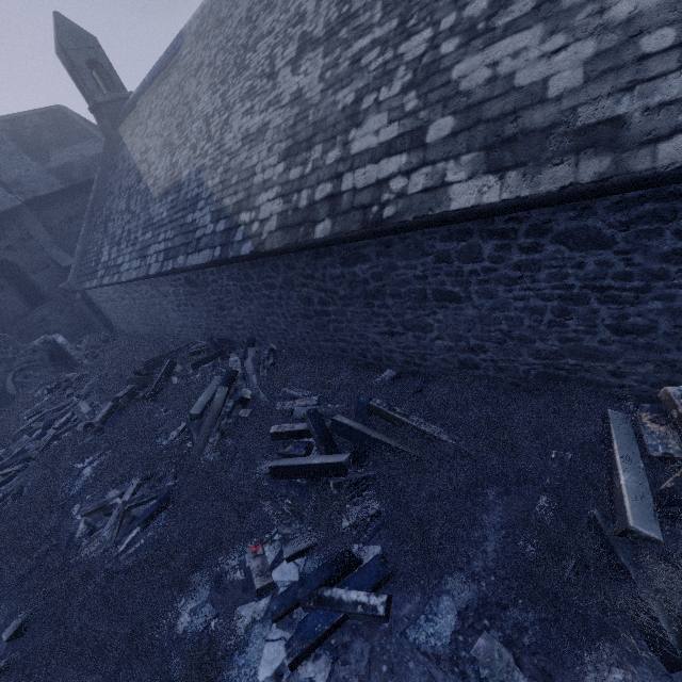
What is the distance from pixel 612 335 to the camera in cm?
368

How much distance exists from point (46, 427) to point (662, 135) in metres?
14.7

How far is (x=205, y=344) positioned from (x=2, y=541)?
586 cm

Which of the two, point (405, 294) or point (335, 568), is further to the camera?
point (405, 294)

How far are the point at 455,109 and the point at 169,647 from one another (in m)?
6.82

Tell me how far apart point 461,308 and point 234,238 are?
4643 mm

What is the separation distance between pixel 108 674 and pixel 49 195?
22.0 metres

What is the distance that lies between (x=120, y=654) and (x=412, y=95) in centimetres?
736

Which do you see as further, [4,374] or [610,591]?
[4,374]

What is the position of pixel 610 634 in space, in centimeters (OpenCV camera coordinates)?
(207, 226, 263)

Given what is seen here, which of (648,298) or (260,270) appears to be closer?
(648,298)

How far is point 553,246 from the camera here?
3.49m

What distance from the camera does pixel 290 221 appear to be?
564cm

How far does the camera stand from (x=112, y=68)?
1658cm

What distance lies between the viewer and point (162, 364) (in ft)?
33.9

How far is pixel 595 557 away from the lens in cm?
288

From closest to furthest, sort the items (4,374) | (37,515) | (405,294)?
(405,294) → (37,515) → (4,374)

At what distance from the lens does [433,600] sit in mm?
3260

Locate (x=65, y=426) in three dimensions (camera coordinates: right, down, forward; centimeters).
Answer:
(-812, 253, 1005)

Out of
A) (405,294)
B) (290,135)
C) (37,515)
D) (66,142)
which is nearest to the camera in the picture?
(405,294)

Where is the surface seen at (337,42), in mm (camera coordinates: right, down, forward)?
(-63, -5023, 5730)

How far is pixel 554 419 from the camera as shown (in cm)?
391

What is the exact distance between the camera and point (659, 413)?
3.54 meters
